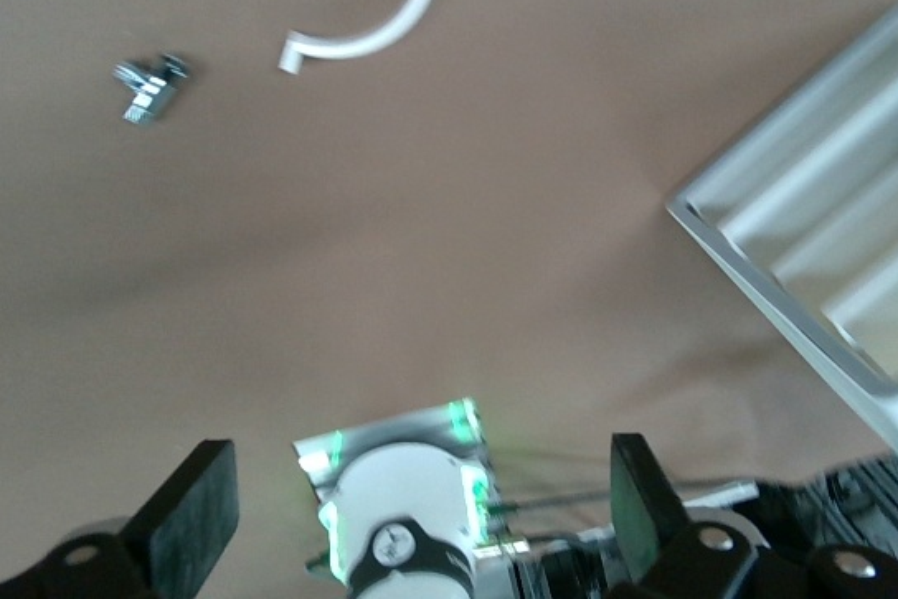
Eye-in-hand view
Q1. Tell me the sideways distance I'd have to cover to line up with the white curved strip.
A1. left by 0.113 meters

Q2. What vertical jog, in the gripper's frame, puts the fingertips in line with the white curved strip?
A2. up by 0.157 meters

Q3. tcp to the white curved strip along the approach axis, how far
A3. 0.328 meters

